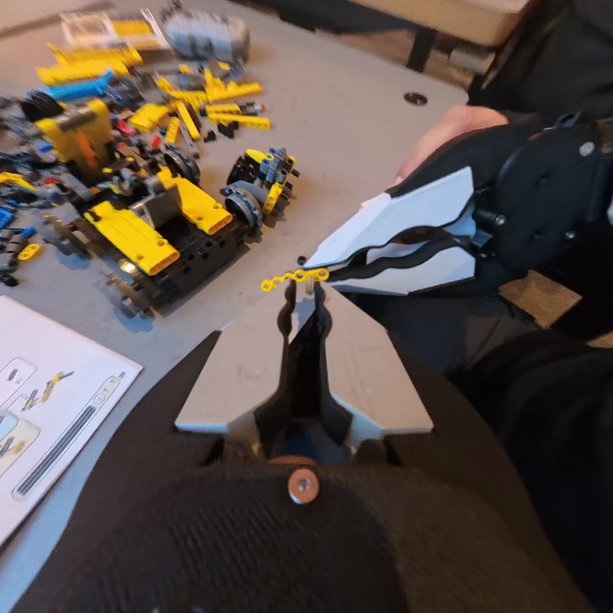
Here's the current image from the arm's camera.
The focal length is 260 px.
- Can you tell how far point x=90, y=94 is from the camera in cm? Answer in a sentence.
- It's roughly 30.8 cm from the lens.
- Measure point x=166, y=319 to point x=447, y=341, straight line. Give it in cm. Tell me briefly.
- 28.3 cm
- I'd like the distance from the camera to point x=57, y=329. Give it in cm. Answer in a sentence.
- It's 18.1 cm away.
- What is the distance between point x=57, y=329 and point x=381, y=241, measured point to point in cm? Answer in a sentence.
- It comes to 22.8 cm.
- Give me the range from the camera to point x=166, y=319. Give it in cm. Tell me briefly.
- Around 19.2 cm.
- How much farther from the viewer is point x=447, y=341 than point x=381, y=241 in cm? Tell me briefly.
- About 14.1 cm further away.
